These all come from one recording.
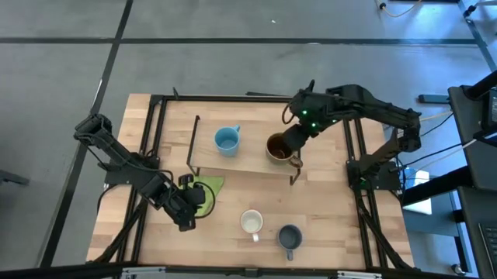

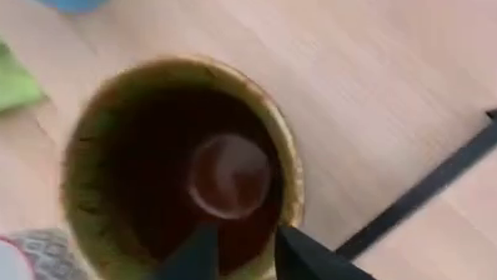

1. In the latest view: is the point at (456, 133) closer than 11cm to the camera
nope
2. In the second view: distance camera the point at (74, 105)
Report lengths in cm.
I'd say 28.3cm.
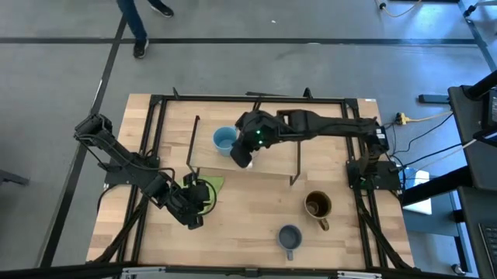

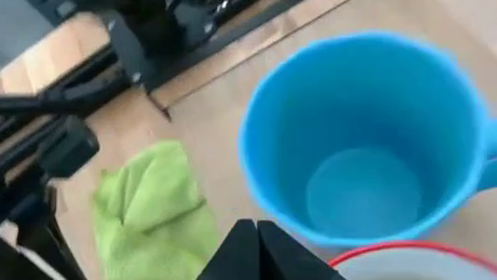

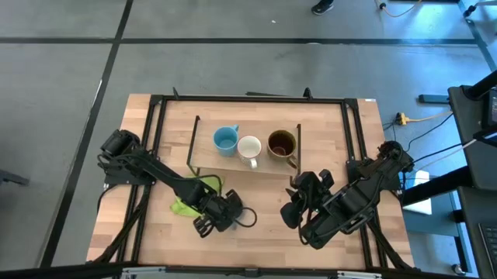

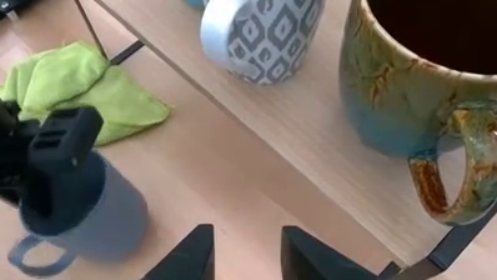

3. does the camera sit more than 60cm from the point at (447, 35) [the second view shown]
nope
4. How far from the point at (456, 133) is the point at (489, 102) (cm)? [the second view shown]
Estimated: 16.3cm.
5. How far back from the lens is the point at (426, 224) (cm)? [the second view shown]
37.5cm or so.
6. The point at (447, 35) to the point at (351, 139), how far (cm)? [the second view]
Approximately 19.7cm.
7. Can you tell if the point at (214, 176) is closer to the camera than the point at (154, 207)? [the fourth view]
yep
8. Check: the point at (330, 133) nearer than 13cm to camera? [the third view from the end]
nope
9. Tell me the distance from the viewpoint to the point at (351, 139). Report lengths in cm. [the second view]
It's roughly 24.9cm from the lens.
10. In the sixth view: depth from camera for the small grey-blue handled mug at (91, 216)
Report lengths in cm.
Estimated at 29.9cm.
